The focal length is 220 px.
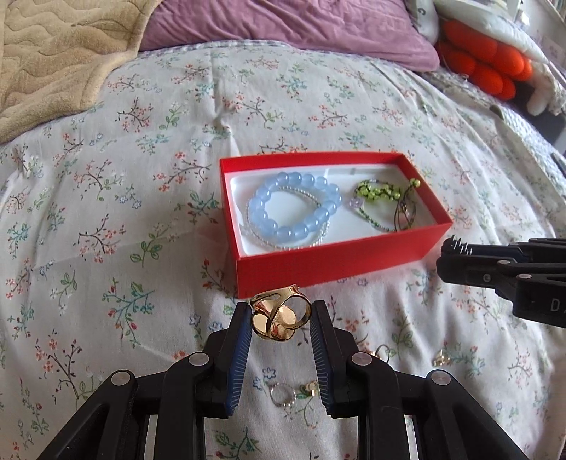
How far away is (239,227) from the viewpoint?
17.9 cm

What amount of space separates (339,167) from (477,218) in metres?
0.210

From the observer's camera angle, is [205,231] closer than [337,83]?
Yes

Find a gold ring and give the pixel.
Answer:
[279, 318]

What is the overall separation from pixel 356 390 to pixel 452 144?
0.438m

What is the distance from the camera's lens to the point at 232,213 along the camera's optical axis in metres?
0.181

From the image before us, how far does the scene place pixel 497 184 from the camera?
1.048 ft

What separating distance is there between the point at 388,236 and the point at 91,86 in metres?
0.459

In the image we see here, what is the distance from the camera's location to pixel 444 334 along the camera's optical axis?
18.6 cm

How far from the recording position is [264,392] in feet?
0.495

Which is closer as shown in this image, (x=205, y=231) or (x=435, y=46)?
(x=205, y=231)

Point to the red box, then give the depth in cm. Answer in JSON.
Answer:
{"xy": [332, 261], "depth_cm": 17.5}

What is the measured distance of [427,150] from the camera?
0.329 metres

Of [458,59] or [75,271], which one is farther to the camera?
[458,59]

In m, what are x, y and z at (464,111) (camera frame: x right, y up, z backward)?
(0.384, 0.266, -0.399)

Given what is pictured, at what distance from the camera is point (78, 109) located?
0.267 m

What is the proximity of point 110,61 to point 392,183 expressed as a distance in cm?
49.6

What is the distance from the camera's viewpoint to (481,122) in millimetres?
384

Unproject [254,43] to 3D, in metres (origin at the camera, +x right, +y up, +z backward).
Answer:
(-0.058, 0.390, -0.412)
